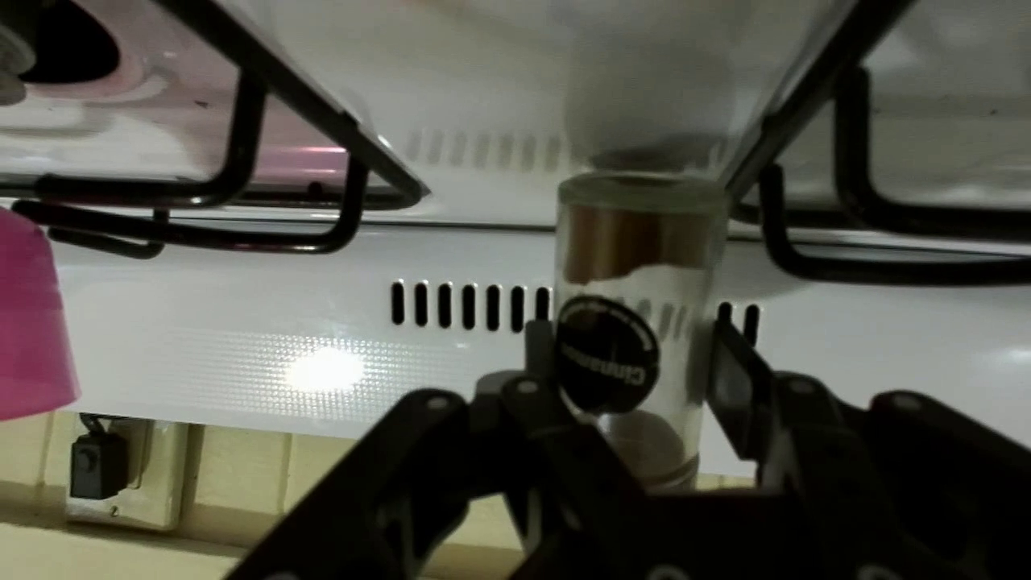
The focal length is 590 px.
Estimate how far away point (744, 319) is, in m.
0.243
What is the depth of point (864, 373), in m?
0.242
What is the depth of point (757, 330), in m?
0.244
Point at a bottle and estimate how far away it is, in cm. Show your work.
Location: (642, 220)
Edge pixels: (555, 326), (710, 336)
Span in pixels = sqrt((710 - 555)^2 + (336 - 326)^2) = 155 px
Actual span ≈ 3.8 cm
Distance from the camera = focal length * actual span / span in pixels = 590 * 3.8 / 155 = 14.5 cm
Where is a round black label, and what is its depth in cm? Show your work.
Location: (606, 345)
Edge pixels: (607, 299), (607, 412)
Span in pixels = 412 - 299 = 113 px
Actual span ≈ 2.8 cm
Distance from the camera = focal length * actual span / span in pixels = 590 * 2.8 / 113 = 14.6 cm
